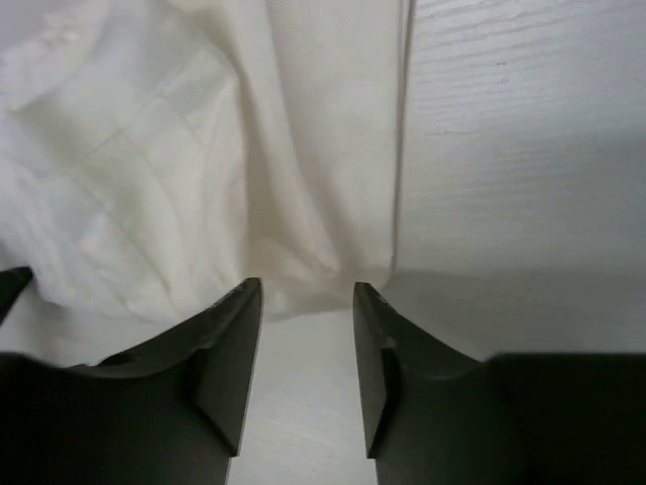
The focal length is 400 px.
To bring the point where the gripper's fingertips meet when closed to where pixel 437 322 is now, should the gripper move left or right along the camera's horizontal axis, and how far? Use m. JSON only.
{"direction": "right", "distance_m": 0.057}

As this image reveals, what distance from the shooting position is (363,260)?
18.5 cm

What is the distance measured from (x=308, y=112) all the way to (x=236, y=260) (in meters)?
0.081

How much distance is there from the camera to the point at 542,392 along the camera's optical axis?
3.3cm

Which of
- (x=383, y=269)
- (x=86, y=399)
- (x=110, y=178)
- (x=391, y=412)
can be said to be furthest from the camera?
(x=110, y=178)

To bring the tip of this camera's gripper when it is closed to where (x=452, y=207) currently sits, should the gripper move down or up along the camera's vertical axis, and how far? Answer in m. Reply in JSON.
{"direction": "up", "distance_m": 0.033}

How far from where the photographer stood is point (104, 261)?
255 millimetres

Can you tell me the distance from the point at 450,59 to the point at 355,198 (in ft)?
0.216

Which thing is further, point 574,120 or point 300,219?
point 300,219

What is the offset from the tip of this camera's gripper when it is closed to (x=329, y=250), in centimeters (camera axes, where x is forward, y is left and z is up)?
(3.6, -0.9, 1.6)

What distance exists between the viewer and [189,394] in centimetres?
7.0

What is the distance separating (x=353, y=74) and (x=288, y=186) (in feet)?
0.199

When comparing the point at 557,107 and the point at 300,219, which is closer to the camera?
the point at 557,107

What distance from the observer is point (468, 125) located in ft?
0.460

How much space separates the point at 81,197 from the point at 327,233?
0.526 ft

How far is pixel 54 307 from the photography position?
43.7cm

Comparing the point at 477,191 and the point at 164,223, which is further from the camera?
the point at 164,223

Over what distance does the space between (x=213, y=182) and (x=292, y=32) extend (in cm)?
8.5

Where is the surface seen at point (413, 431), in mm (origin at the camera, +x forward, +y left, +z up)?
(59, -14, -28)

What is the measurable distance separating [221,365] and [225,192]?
0.131 meters

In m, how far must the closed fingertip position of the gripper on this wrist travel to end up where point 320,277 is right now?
0.040

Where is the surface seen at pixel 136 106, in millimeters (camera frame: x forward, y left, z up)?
(214, 102, 78)

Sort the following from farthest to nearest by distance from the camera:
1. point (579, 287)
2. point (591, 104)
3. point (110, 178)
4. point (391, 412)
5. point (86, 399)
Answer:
point (110, 178) → point (579, 287) → point (591, 104) → point (391, 412) → point (86, 399)

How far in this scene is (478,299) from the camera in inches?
6.44

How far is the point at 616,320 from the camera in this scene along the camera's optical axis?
0.140 meters

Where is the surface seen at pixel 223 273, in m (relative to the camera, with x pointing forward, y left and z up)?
(0.212, 0.053, -0.013)

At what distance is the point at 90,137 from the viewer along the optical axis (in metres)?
0.227
